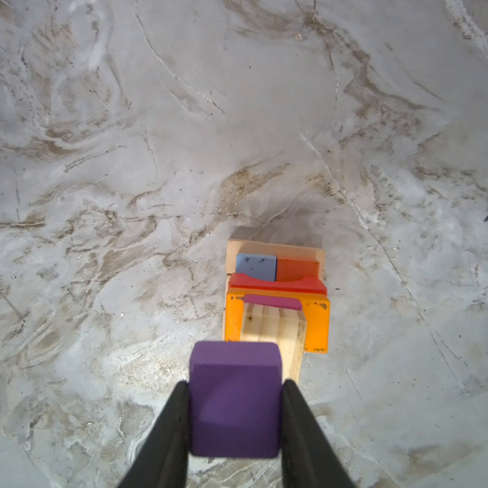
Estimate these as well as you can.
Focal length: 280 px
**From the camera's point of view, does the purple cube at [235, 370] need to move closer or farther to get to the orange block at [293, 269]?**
Farther.

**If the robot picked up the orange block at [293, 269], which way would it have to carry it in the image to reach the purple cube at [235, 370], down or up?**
Down.

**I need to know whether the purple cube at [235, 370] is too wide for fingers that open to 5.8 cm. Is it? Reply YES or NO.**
NO.

